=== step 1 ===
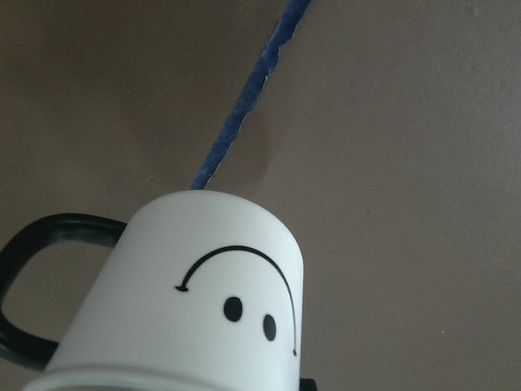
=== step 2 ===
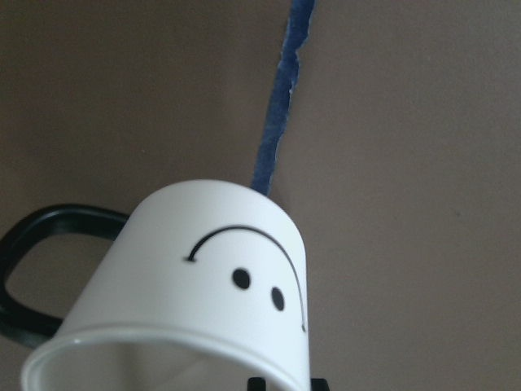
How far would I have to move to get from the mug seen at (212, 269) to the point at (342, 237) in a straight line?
It comes to 9.9 centimetres.
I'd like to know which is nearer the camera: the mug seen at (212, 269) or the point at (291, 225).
The nearer one is the mug seen at (212, 269).
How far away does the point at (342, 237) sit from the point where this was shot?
Around 20.4 centimetres.
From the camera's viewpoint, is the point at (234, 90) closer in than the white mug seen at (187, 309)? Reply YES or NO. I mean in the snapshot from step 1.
NO
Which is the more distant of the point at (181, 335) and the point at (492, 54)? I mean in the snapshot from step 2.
The farther one is the point at (492, 54).
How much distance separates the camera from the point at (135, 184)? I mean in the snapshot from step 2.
The depth is 18.4 centimetres.
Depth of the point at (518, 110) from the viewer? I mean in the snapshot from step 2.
17.3 centimetres.
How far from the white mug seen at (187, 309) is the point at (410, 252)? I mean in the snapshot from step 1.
Looks like 20.5 centimetres.
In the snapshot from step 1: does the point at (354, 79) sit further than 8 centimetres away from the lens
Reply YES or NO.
YES
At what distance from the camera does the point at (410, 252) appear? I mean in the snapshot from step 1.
The camera is 26.0 centimetres from the point at (410, 252).
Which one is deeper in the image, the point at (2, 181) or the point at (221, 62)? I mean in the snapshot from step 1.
That would be the point at (2, 181).
